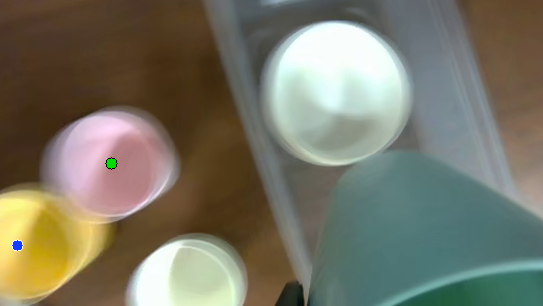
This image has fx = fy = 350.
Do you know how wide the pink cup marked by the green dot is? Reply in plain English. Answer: The pink cup marked by the green dot has a width of 3 in.
